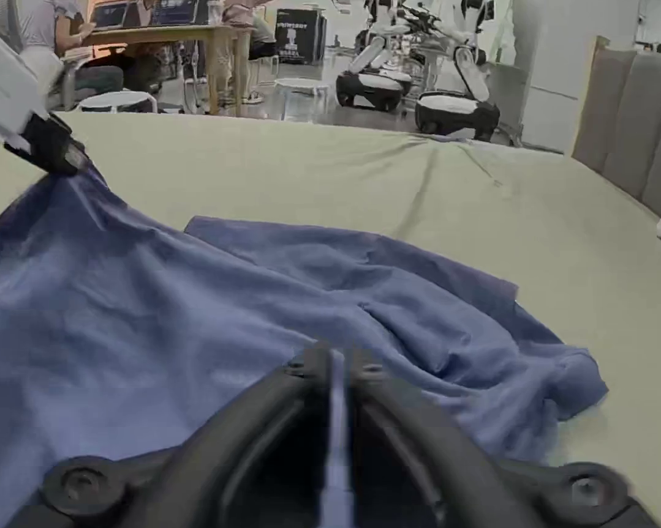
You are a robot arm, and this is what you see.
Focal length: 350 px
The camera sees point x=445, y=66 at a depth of 297.5 cm.
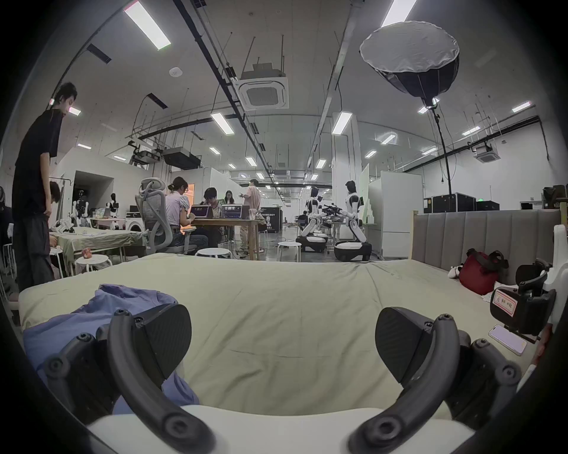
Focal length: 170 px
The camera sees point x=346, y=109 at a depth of 505.8 cm.
